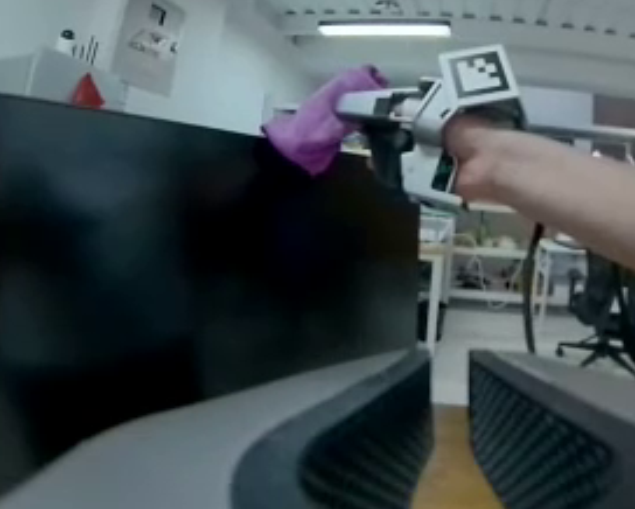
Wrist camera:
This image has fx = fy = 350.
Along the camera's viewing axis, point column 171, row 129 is 29 cm out.
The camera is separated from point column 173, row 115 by 212 cm.
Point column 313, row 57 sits 351 cm from the camera.
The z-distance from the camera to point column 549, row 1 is 192 cm.
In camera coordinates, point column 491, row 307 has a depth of 285 cm.
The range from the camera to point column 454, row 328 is 249 cm.
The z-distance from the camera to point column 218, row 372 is 34 cm.
